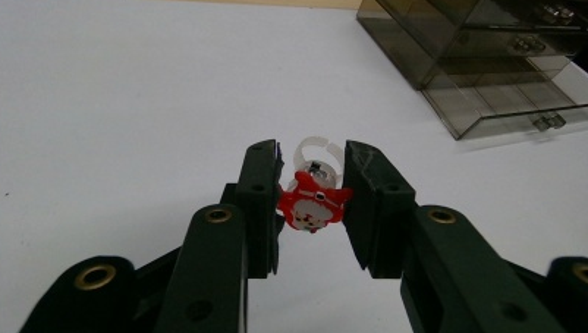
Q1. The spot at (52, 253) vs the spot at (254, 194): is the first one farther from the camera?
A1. Yes.

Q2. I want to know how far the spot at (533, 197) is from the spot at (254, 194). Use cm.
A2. 28.4 cm.

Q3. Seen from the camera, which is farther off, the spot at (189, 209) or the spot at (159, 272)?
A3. The spot at (189, 209).

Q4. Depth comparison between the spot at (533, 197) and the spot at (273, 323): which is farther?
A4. The spot at (533, 197).

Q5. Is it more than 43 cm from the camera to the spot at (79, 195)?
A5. No.

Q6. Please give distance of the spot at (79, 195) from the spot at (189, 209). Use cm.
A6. 6.0 cm.

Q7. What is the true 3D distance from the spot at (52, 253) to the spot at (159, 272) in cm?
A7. 12.6 cm.

